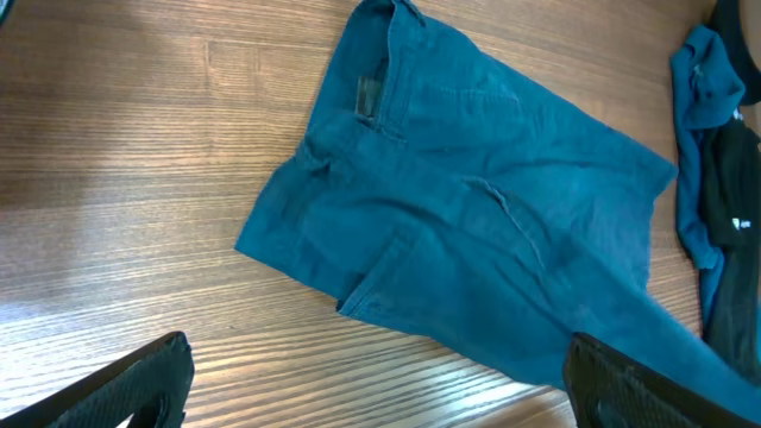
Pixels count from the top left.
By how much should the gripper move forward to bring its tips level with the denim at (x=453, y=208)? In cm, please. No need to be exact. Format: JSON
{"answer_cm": 25}
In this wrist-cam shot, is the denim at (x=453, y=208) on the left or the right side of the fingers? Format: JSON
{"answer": "right"}
